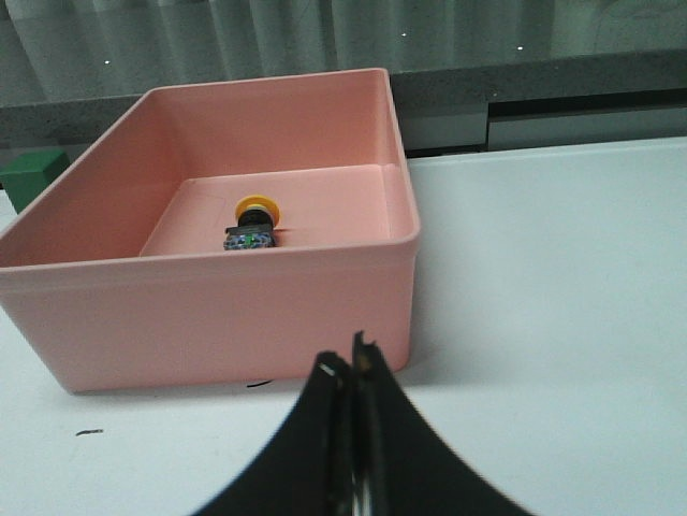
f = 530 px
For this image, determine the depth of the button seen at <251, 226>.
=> 42.2 centimetres
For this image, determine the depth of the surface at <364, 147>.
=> 56.0 centimetres
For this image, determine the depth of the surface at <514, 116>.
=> 58.1 centimetres
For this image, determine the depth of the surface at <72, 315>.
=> 29.2 centimetres
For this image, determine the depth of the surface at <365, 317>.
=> 29.2 centimetres
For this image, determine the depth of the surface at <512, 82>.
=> 53.6 centimetres
